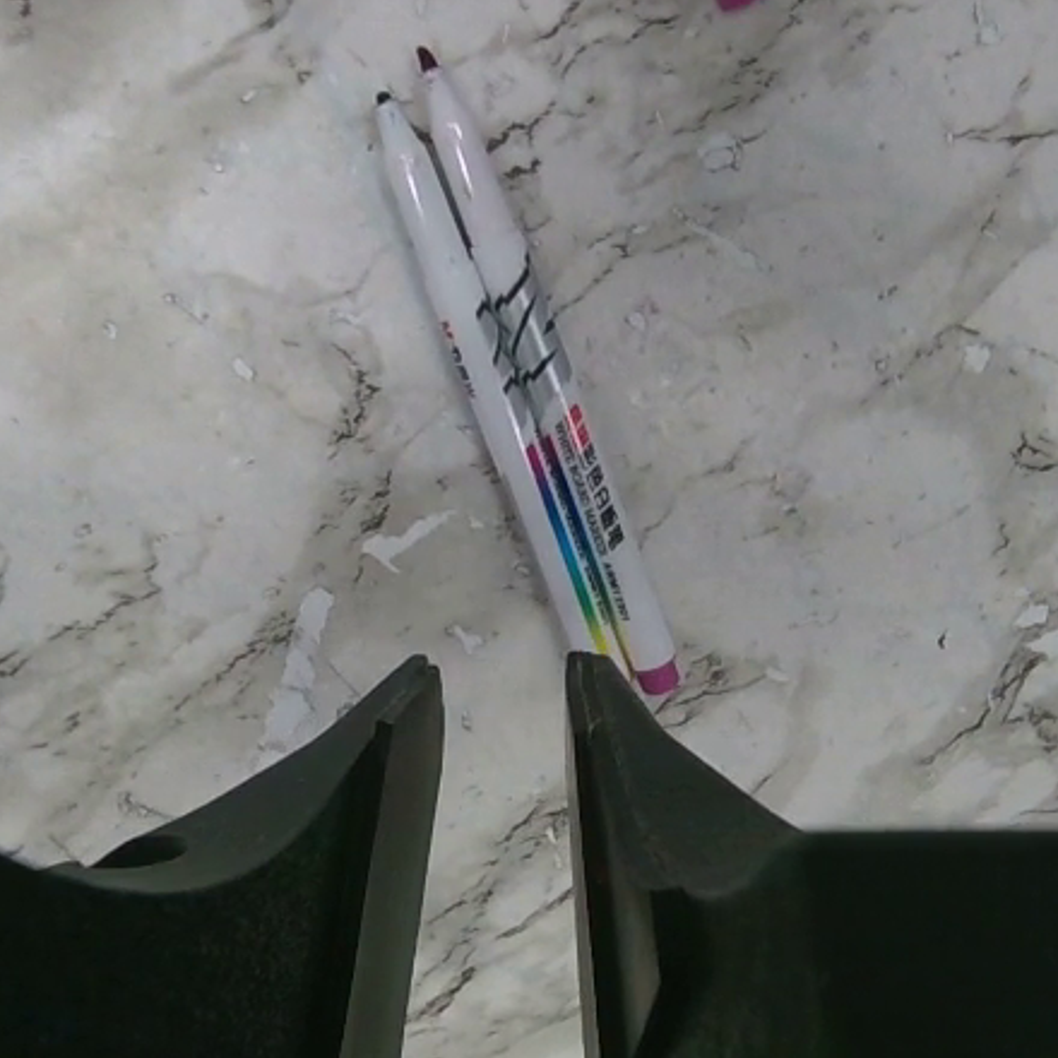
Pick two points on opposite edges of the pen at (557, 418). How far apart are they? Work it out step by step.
True size ≈ 13.2 cm
Endpoints: (420, 48), (660, 693)
Apparent size = sqrt((660 - 420)^2 + (693 - 48)^2) = 688 px
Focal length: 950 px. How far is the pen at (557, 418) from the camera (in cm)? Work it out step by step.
Distance = focal length * true size / apparent size = 950 * 13.2 / 688 = 18.2 cm
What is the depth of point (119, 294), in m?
0.166
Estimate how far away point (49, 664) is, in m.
0.184
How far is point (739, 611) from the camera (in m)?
0.211
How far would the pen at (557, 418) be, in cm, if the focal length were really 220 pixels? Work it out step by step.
Distance = focal length * true size / apparent size = 220 * 13.2 / 688 = 4.2 cm
